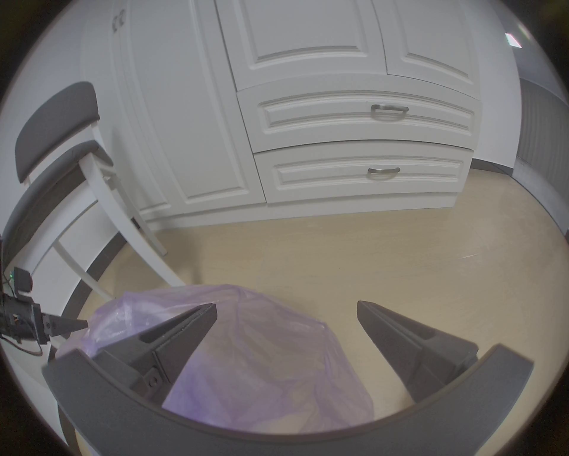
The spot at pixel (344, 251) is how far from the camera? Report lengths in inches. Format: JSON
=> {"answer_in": 16.7}
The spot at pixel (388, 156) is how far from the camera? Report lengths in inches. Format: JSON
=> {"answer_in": 15.1}
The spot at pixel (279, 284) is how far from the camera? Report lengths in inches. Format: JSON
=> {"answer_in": 15.1}
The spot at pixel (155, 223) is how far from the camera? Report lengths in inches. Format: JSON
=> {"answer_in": 27.9}
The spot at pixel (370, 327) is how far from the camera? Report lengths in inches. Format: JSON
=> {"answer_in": 2.9}
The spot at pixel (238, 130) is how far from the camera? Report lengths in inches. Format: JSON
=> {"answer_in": 15.3}
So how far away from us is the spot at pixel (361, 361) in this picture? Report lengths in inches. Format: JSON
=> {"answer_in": 8.4}
